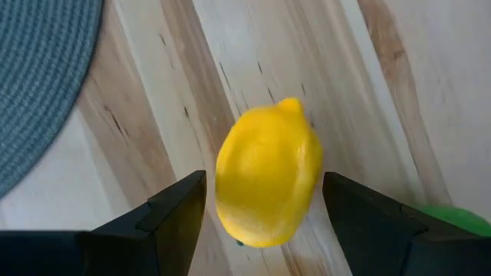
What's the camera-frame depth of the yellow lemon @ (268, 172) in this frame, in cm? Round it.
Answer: About 10 cm
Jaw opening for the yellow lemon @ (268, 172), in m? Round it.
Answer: About 0.04 m
